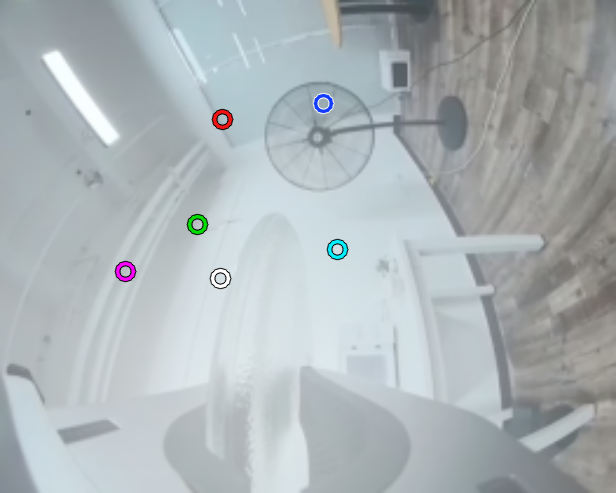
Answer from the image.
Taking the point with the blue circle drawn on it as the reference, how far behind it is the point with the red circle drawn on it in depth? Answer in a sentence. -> I'd say 0.93 m.
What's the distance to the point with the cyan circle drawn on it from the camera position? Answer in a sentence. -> The depth is 1.37 m.
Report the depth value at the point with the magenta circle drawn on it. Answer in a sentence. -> It's about 1.21 m away.
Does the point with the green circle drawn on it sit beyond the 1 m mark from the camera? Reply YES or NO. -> YES
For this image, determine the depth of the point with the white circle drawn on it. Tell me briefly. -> 1.49 m or so.
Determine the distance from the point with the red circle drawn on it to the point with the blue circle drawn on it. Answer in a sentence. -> They're about 1.60 m apart.
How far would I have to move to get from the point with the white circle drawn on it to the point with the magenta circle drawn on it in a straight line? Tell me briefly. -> Best guess: 0.83 m.
